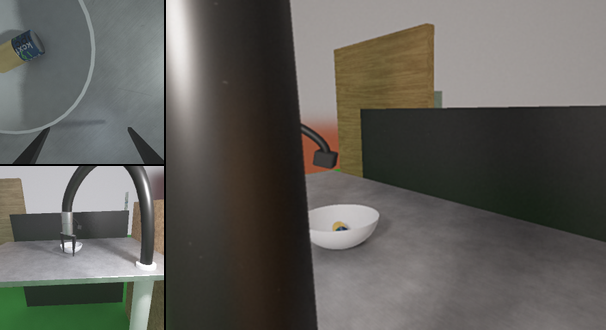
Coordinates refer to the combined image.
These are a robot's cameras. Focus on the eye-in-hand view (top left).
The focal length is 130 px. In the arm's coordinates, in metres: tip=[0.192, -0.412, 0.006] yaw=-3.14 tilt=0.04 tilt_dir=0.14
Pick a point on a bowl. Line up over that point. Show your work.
Bowl: at (38, 78)
Spot straight below the gripper: (89, 119)
Offset right in the picture ≈ -0.061 m
Offset up in the picture ≈ 0.053 m
Picture right, in the arm's axes = (cos(yaw), sin(yaw)) = (cos(-3.14), sin(-3.14)) = (-1.000, -0.002)
Picture up, in the arm's axes = (-sin(yaw), cos(yaw)) = (0.002, -1.000)
Move = offset right × picture right + offset up × picture up = -0.061 × (-1.000, -0.002) + 0.053 × (0.002, -1.000) = (0.061, -0.053) m
Target = tip + move = (0.192, -0.412) + (0.061, -0.053) = (0.253, -0.465) m
Length of the move = √(0.061² + (-0.053)²) = 0.081 m
Lined up before moving (within 0.02 m)? 0.081 ≥ 0.02, so no
